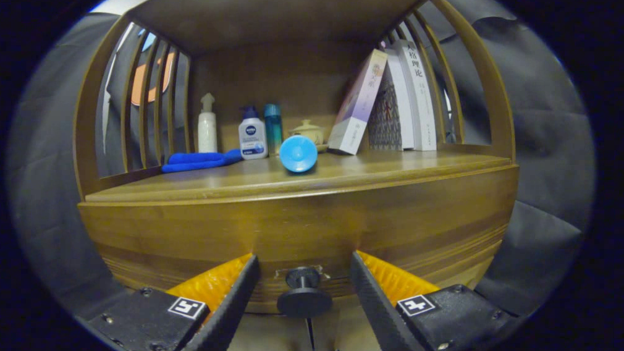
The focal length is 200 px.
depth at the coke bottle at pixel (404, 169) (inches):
No coke bottle visible.
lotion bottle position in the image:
(252, 135)
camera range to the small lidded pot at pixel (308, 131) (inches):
19.5
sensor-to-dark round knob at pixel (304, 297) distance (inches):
4.0
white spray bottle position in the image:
(207, 125)
